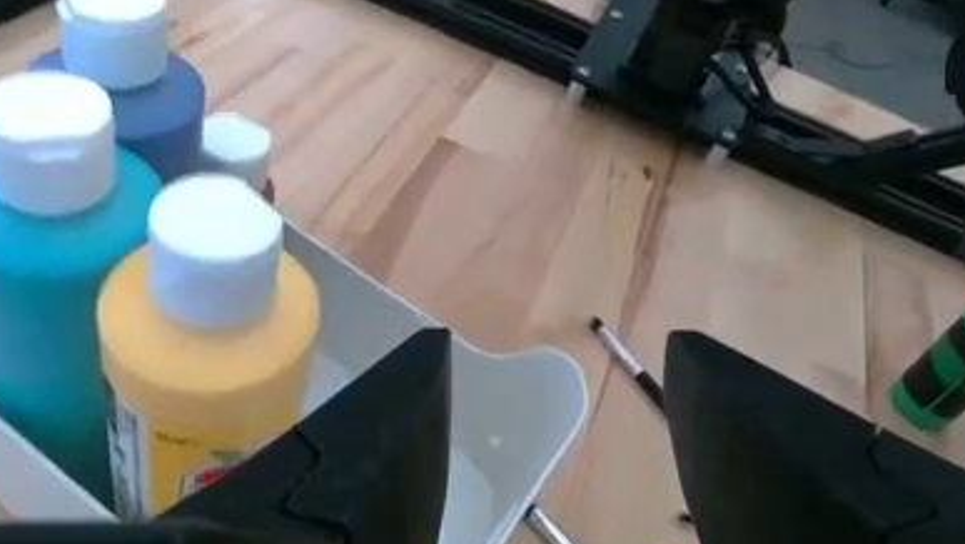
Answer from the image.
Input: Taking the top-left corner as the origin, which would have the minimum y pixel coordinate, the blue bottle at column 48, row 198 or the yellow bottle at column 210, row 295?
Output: The blue bottle
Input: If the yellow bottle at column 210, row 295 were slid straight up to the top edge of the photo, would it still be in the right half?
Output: No
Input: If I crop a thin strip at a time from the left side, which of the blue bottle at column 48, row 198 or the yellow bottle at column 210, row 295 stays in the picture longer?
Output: The yellow bottle
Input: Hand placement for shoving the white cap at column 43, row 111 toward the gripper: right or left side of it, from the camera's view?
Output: Left
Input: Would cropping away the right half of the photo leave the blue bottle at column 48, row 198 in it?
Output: Yes
